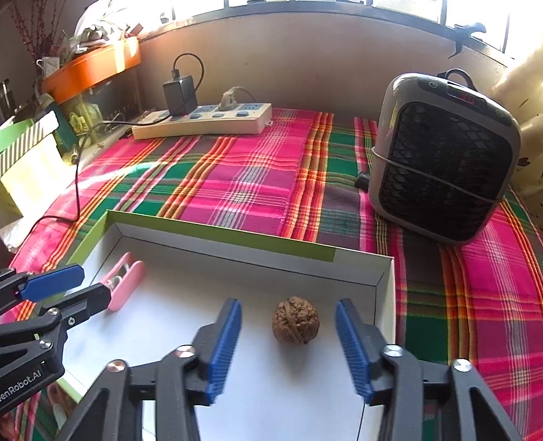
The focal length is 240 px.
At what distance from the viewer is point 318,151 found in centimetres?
29.8

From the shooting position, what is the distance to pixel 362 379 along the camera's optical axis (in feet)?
0.216

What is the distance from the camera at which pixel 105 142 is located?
431mm

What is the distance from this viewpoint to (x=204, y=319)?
15.0cm

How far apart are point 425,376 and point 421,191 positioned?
0.468 feet

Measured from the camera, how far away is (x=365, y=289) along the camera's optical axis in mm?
156

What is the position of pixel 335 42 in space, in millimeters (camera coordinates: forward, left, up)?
(343, -108, 325)

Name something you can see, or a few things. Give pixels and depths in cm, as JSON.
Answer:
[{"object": "walnut", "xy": [296, 320], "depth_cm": 12.5}, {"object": "grey fan heater", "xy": [445, 159], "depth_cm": 13.7}]

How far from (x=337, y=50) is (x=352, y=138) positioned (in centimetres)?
19.4

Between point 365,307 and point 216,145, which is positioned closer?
point 365,307

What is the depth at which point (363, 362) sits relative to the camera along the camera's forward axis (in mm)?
68

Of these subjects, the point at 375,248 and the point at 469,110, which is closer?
the point at 469,110

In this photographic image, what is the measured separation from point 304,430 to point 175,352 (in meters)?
0.090

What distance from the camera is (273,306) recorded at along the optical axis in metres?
0.154

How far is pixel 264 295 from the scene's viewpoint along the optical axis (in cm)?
16.1

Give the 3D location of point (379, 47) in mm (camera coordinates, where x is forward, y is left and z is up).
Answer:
(318, -181, 312)

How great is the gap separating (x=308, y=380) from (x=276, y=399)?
22 millimetres

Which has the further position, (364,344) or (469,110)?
(469,110)
